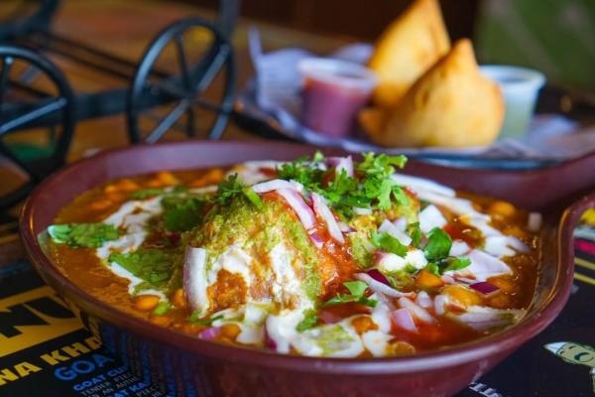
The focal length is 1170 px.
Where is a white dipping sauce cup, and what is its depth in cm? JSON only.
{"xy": [516, 95], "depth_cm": 67.2}
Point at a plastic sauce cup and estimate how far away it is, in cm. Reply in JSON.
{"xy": [333, 94], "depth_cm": 65.4}
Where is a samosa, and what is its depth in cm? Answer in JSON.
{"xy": [441, 107], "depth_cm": 62.4}
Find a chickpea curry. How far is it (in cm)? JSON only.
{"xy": [301, 256], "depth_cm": 41.6}
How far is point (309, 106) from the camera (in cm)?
66.3
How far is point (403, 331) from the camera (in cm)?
40.0
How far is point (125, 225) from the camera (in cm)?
46.6
